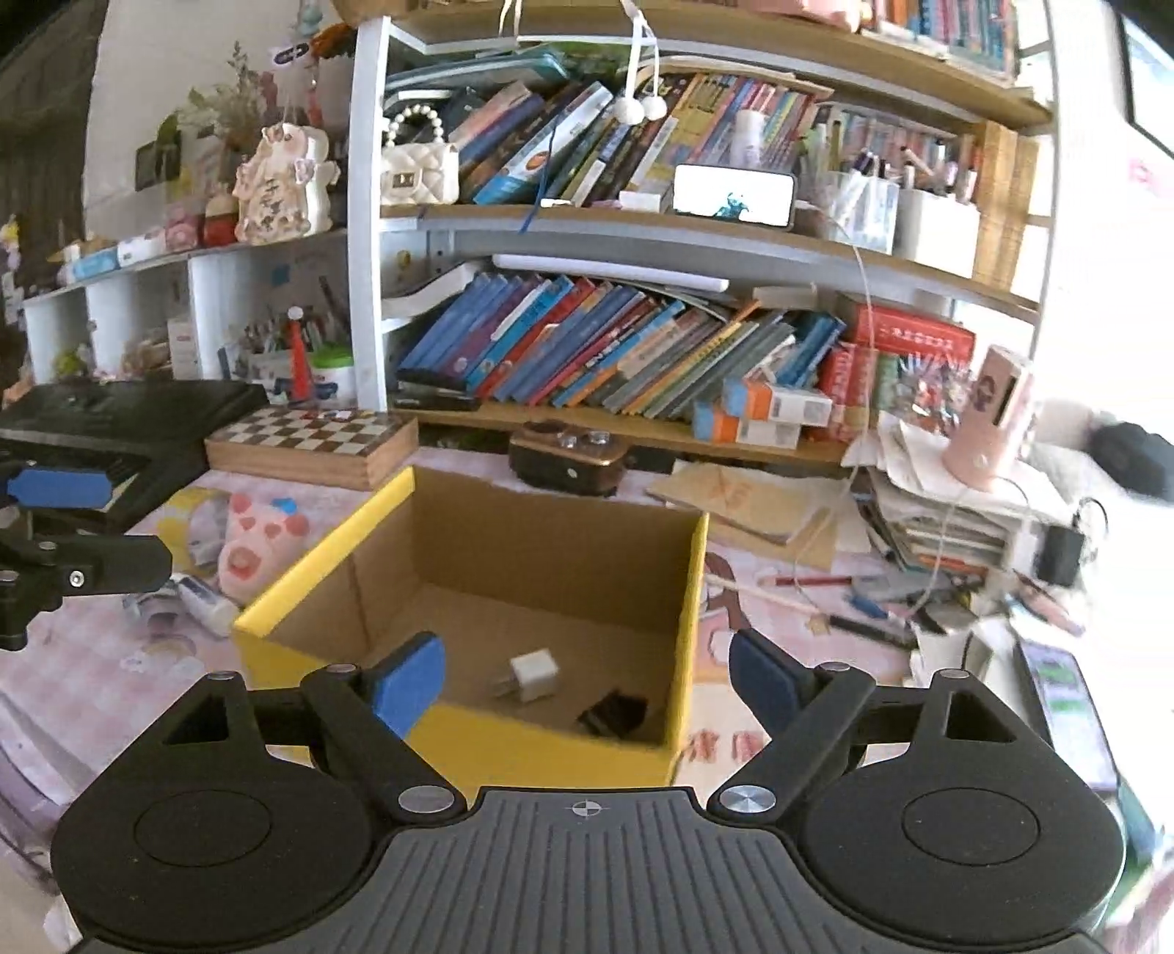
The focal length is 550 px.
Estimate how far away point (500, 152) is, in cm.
61.3
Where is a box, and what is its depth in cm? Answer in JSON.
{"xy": [694, 580], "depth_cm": 32.3}
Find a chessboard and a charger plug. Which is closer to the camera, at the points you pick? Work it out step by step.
Chessboard: at (312, 434), depth ≈ 64.9 cm
Charger plug: at (533, 672), depth ≈ 36.1 cm
Depths: 36.1 < 64.9
Closer to the camera: charger plug
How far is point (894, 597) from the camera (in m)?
0.485
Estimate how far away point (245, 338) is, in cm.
88.7
